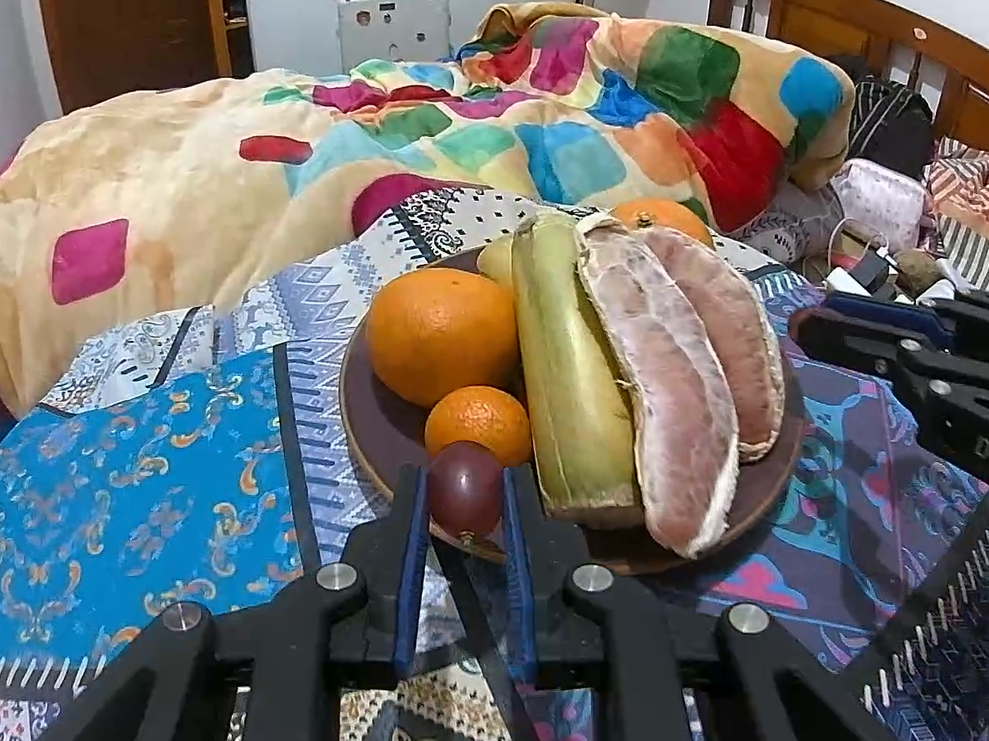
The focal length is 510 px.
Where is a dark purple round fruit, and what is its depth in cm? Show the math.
Position in the image: (466, 490)
Endpoints: (465, 441), (465, 535)
Apparent size = 535 - 441 = 94 px
Real size ~ 2.5 cm
Distance = focal length * real size / apparent size = 510 * 2.5 / 94 = 13.6 cm
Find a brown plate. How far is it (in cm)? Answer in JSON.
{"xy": [385, 422], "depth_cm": 19.4}
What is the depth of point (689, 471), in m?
0.125
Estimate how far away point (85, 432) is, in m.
0.198
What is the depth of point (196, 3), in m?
1.680
